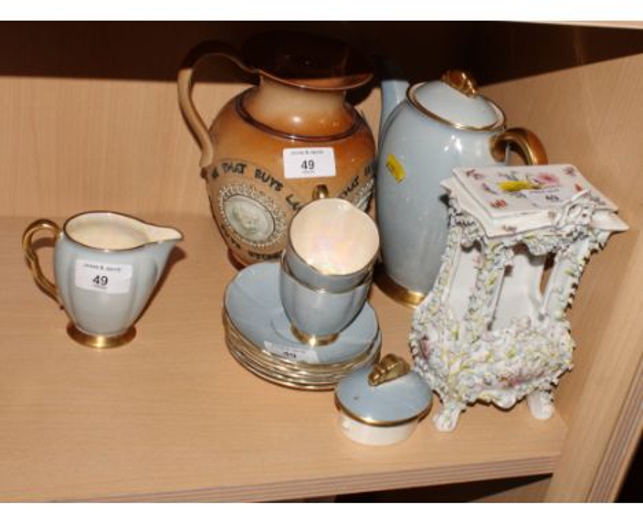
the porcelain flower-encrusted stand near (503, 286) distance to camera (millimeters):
1116
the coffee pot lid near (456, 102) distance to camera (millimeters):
1134
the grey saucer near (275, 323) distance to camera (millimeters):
1149
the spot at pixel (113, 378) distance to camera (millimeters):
1097
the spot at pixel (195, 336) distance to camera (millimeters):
1153
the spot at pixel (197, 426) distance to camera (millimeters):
1063
